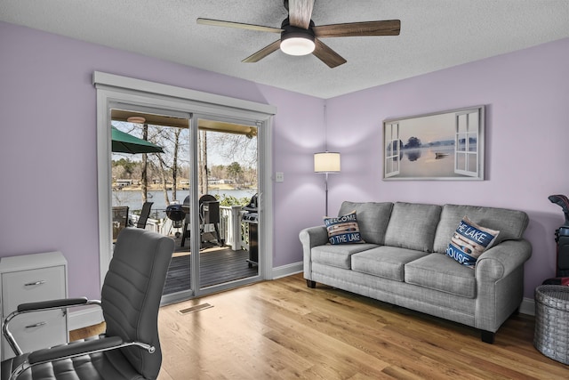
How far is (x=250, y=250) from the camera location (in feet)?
14.6

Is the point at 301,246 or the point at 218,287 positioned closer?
the point at 218,287

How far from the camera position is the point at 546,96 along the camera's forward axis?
10.1ft

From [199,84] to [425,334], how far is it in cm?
329

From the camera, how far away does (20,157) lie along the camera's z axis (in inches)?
107

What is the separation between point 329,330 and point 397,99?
9.42ft

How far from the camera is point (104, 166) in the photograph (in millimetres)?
3100

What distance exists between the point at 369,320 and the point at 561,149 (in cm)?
230

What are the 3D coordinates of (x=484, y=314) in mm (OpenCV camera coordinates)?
(1542, 957, 2600)

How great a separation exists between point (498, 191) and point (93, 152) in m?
3.91

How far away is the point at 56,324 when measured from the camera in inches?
96.4

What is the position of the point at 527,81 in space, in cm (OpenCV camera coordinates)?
(229, -102, 319)

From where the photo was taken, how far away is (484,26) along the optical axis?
107 inches

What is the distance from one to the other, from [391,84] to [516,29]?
5.19 feet

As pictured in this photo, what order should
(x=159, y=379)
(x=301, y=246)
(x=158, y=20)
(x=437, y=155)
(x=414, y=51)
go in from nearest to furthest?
1. (x=159, y=379)
2. (x=158, y=20)
3. (x=414, y=51)
4. (x=437, y=155)
5. (x=301, y=246)

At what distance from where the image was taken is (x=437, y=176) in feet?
12.6

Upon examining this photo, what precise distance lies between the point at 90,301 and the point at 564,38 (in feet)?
13.6

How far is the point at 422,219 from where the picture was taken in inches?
144

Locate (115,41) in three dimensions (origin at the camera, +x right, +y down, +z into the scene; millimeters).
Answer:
(-1502, -1317, 2998)

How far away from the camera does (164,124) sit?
356 cm

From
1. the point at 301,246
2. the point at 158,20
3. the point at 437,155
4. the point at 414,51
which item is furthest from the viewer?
the point at 301,246

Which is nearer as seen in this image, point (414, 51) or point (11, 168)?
point (11, 168)

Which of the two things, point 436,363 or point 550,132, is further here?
point 550,132
